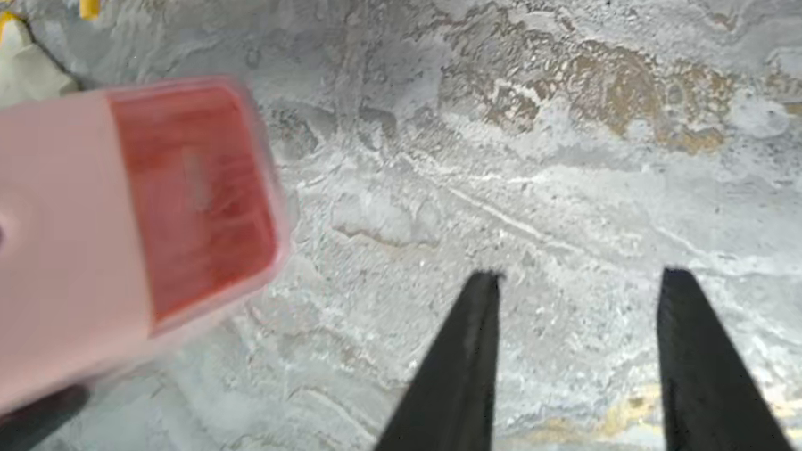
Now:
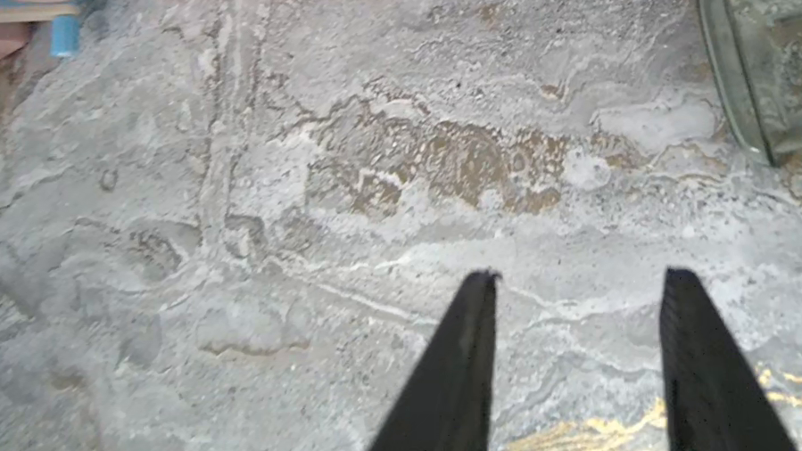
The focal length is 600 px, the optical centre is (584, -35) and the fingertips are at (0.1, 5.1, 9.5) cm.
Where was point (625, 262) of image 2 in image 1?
[800, 224]
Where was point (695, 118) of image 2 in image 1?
out of view
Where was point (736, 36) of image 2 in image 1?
out of view
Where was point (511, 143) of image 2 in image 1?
[667, 73]
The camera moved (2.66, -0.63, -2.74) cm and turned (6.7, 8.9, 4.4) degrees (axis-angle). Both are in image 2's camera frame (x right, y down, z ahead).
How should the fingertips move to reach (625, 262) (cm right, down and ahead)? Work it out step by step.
Same point in image 1: (800, 224)
Lens distortion: small
Corrected for the turn = (800, 224) rotated by (-6.7, -8.9, -4.4) degrees = (730, 283)
Parallax in x = 730 - 625 = 105 px
Pixels from centre = 730 - 584 = 146 px
Depth = (focal length * move right - pixels from centre * move ahead) / parallax = (600 * 2.66 - 146 * (-2.74)) / 105 = (1596 - (-400.04)) / 105 = 1996.04 / 105 = 19.0 cm
Right of the camera ≈ 1.3 cm
Down from the camera ≈ 8.8 cm
Offset = (right, down, depth) - fingertips = (1.3, 8.8, 19.0) - (0.1, 5.1, 9.5) = (1.2, 3.7, 9.5) cm
Between the fingers? no
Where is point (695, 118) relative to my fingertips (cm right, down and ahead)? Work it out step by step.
Same point in image 1: out of view, so can't triangulate
Estimated depth ≈ 19.0 cm
Right of the camera ≈ 3.5 cm
Down from the camera ≈ 4.5 cm
Offset = (right, down, depth) - fingertips = (3.5, 4.5, 19.0) - (0.1, 5.1, 9.5) = (3.4, -0.6, 9.5) cm
Between the fingers? no
